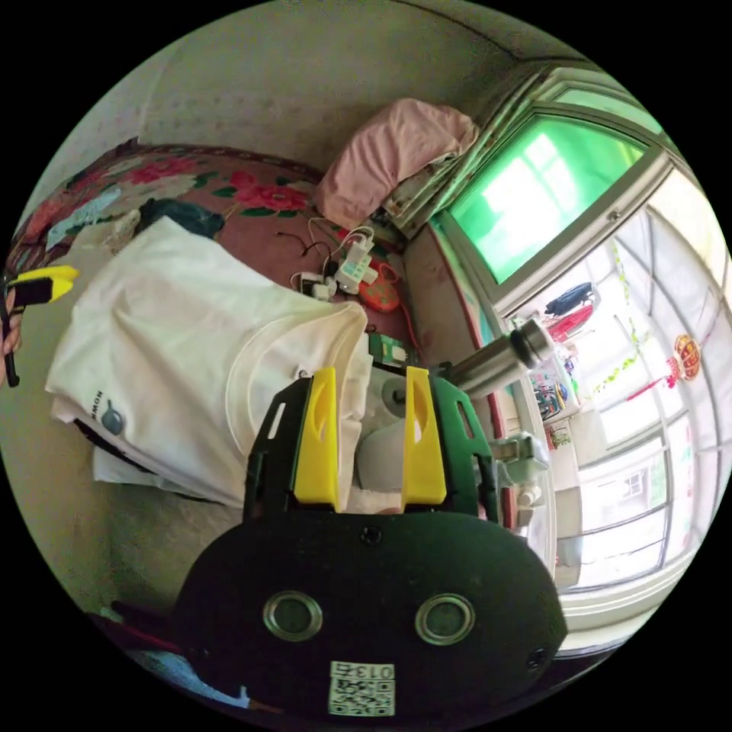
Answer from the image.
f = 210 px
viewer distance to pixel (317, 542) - 4.3 centimetres
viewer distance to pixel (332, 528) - 4.6 centimetres
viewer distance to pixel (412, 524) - 4.7 centimetres
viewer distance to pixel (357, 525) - 4.7 centimetres
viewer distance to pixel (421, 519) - 4.8 centimetres
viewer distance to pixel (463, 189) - 78.8 centimetres
